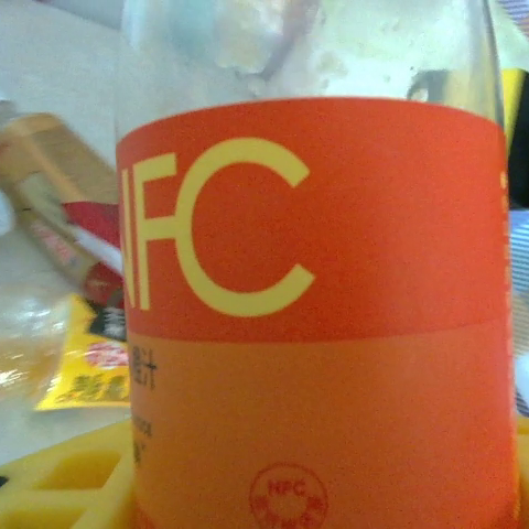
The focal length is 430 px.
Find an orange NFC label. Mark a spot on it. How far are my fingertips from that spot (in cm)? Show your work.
Where the fingertips would meet: at (333, 429), depth ≈ 9.3 cm
Orange NFC label: at (315, 332), depth ≈ 4.3 cm
Ahead = object depth - fingertip depth = 4.3 - 9.3 = -5.0 cm
Right of the fingertips ≈ -0.2 cm
Down from the fingertips ≈ -2.9 cm
Total distance = √(ahead² + right² + down²) = √((-5.0)² + (-0.2)² + (-2.9)²) = 5.8 cm
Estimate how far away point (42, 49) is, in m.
0.402
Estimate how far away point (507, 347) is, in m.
0.052
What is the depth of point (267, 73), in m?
0.046
